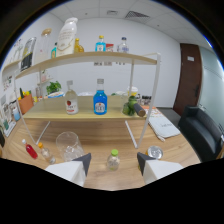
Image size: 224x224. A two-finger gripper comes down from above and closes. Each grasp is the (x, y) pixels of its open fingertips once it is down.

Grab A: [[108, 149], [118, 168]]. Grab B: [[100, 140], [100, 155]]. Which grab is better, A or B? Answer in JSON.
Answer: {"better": "A", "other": "misses"}

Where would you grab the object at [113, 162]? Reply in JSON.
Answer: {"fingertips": [[104, 160], [120, 152]]}

